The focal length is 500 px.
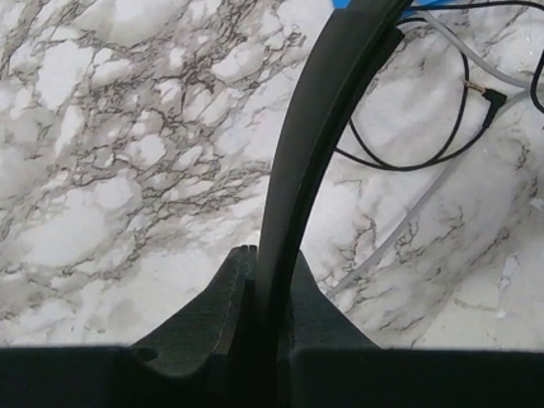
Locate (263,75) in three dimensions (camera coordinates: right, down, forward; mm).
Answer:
(-5, -88, 342)

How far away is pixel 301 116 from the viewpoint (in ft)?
0.29

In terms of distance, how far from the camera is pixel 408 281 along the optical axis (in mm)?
318

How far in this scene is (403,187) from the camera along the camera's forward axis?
317 millimetres

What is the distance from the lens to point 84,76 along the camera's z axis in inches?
15.08

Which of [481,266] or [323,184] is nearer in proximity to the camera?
[481,266]

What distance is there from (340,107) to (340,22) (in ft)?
0.05

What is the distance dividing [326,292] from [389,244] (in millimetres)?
54

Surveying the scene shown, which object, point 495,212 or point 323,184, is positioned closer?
point 495,212

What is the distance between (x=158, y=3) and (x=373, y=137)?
0.609 feet

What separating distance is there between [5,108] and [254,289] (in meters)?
0.38

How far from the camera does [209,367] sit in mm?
62

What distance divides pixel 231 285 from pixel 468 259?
23.8 cm

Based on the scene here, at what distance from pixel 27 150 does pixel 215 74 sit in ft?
0.55

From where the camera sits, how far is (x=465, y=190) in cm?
30.6

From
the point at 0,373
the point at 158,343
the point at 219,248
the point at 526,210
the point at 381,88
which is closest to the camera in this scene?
the point at 0,373

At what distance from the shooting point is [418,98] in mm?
312

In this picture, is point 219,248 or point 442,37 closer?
point 442,37

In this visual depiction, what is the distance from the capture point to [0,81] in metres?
0.41

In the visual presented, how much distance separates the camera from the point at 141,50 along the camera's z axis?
1.208 ft

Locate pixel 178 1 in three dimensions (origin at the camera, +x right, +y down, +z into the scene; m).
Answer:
(-0.067, -0.146, 0.358)

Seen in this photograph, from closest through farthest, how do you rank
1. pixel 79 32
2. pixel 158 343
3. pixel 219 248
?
pixel 158 343 < pixel 219 248 < pixel 79 32

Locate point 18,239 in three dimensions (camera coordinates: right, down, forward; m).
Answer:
(-0.203, 0.028, 0.406)
